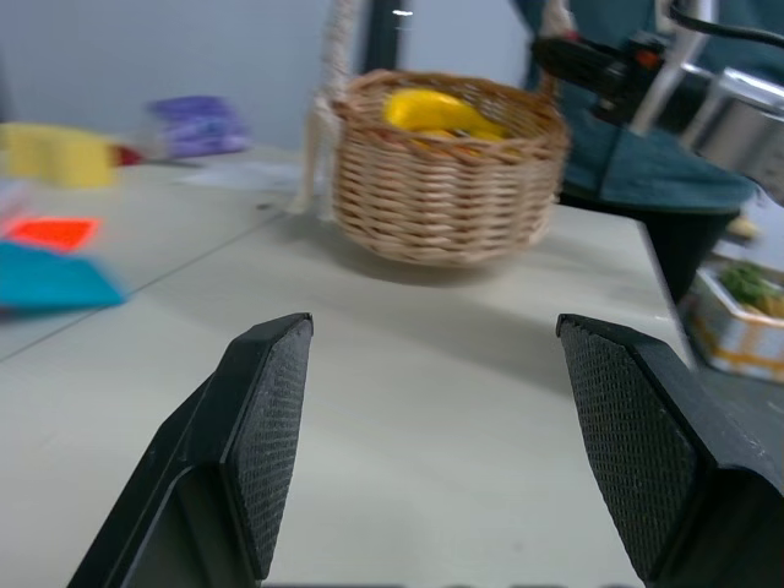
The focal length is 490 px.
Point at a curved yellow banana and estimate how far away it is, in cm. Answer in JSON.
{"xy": [414, 109], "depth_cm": 43.0}
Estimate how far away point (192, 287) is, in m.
0.335
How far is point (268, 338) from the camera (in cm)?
8.1
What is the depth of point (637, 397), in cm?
7.3
